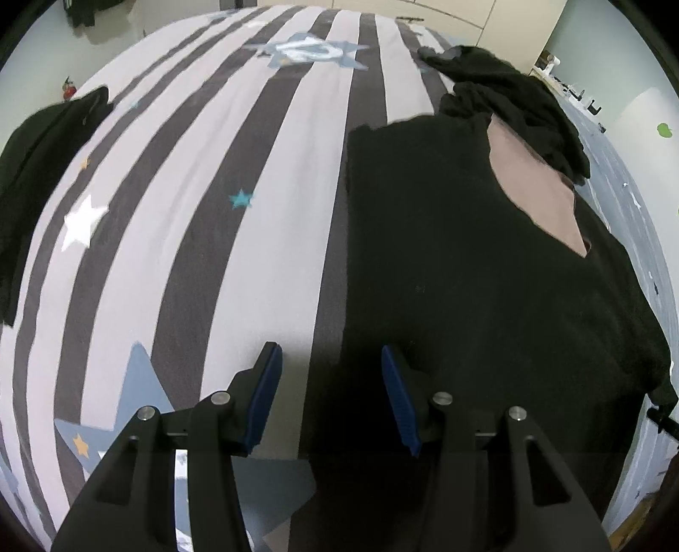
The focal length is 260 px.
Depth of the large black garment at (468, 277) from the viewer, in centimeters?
About 15.3 cm
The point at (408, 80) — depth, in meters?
About 0.290 m
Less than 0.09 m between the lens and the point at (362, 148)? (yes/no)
No
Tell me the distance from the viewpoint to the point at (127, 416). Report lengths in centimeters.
About 11.1 cm
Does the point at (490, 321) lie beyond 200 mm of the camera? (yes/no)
No
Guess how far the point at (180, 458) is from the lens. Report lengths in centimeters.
About 10.3 cm
